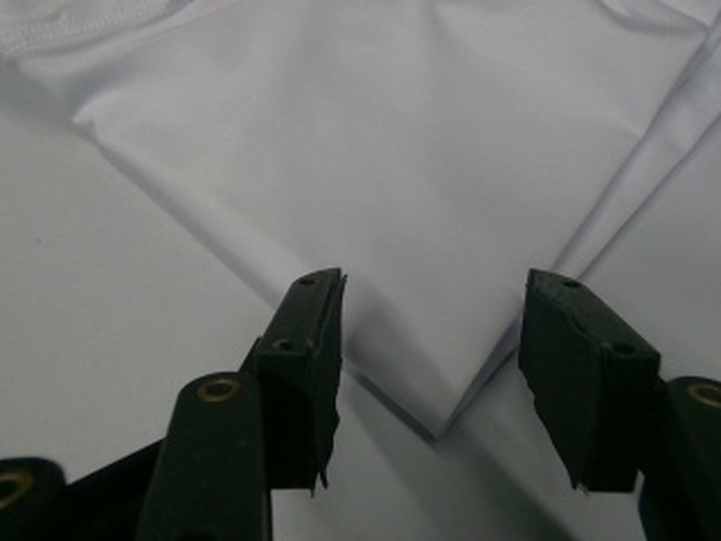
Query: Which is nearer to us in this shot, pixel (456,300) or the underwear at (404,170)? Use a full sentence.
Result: Looking at pixel (456,300) and the underwear at (404,170), what sits nearer the lens is pixel (456,300).
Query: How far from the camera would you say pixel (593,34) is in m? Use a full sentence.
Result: From where the picture was taken, pixel (593,34) is about 0.138 metres away.
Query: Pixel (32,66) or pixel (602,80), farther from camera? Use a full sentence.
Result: Between pixel (602,80) and pixel (32,66), the one that lies farther from the camera is pixel (32,66).
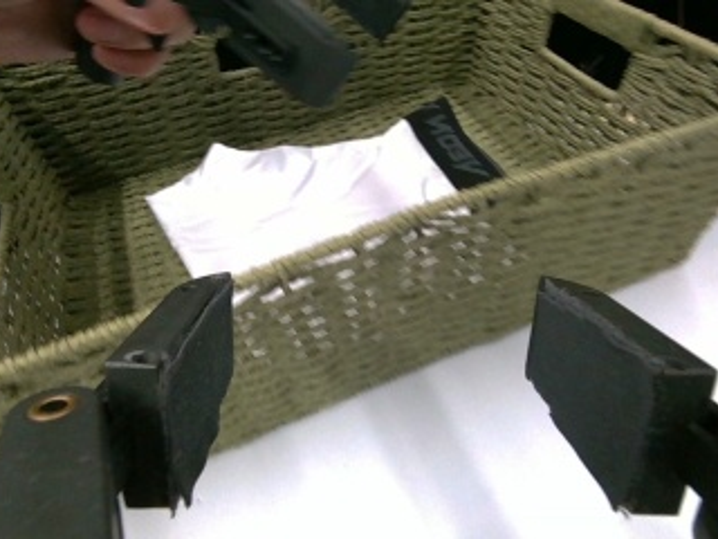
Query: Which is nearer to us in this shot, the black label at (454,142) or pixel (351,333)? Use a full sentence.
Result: Looking at the black label at (454,142) and pixel (351,333), what sits nearer the lens is pixel (351,333).
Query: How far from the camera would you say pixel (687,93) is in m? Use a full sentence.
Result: From where the picture was taken, pixel (687,93) is about 0.273 metres away.
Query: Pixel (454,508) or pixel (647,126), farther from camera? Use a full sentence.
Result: Between pixel (647,126) and pixel (454,508), the one that lies farther from the camera is pixel (647,126).
